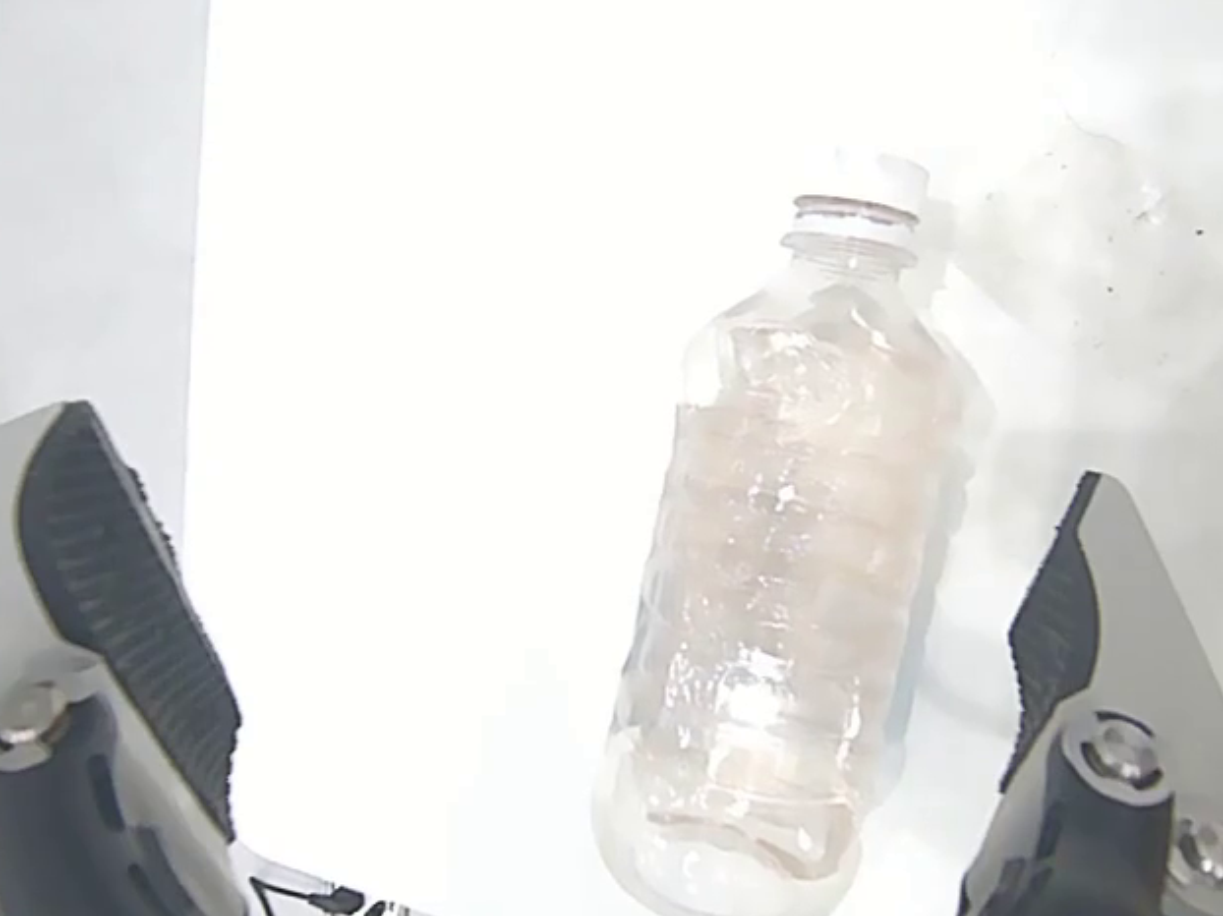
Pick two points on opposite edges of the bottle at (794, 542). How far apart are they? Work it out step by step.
True span: about 6.1 cm
Endpoints: (660, 515), (920, 569)
Apparent span = sqrt((920 - 660)^2 + (569 - 515)^2) = 266 px
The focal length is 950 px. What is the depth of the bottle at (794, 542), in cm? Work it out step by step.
Distance = focal length * true span / apparent span = 950 * 6.1 / 266 = 21.8 cm
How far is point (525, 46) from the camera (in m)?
0.284
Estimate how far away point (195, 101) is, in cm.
109.1
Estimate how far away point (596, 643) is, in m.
0.286
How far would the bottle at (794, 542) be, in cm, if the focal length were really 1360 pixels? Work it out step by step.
Distance = focal length * true span / apparent span = 1360 * 6.1 / 266 = 31.2 cm
